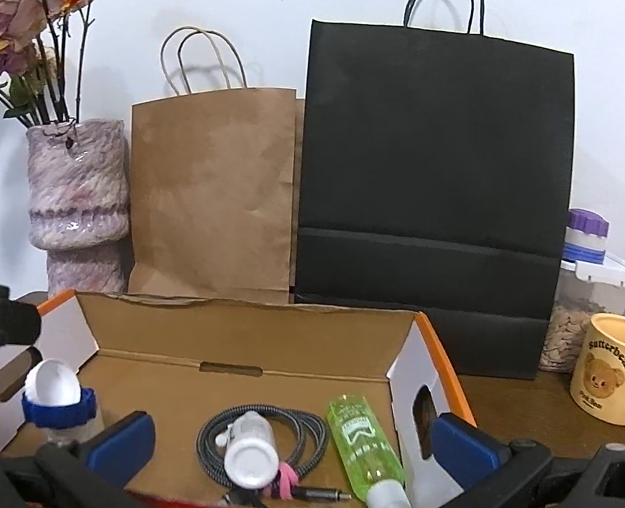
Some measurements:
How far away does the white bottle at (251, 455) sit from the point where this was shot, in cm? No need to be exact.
20 cm

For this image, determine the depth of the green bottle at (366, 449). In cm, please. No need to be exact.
23 cm

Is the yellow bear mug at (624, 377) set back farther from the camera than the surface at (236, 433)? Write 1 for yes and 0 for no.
1

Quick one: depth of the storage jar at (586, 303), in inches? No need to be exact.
15 in

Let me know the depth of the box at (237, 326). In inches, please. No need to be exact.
14 in

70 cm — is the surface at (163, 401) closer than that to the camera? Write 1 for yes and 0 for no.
1

